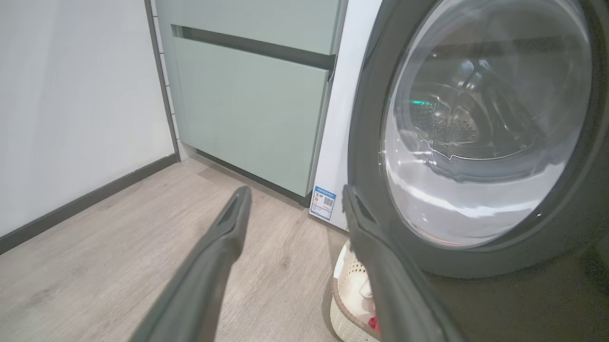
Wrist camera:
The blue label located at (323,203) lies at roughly 71.4cm from the camera.
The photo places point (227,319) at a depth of 52.0cm.
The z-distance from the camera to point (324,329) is 51.4cm.
